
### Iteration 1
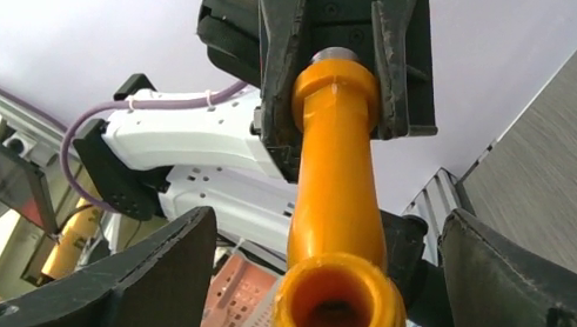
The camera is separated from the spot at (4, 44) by 79.5 cm.

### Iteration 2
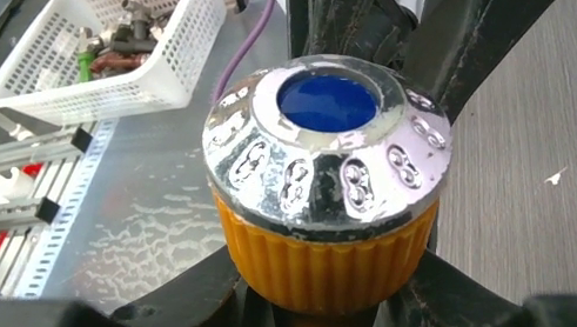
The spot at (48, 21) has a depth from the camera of 86.5 cm.
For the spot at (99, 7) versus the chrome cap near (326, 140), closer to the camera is the chrome cap near (326, 140).
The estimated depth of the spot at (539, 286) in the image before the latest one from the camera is 8.3 cm.
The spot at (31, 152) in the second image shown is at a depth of 80.6 cm.
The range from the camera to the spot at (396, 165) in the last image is 7.1 cm.
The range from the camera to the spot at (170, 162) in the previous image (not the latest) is 46.3 cm.
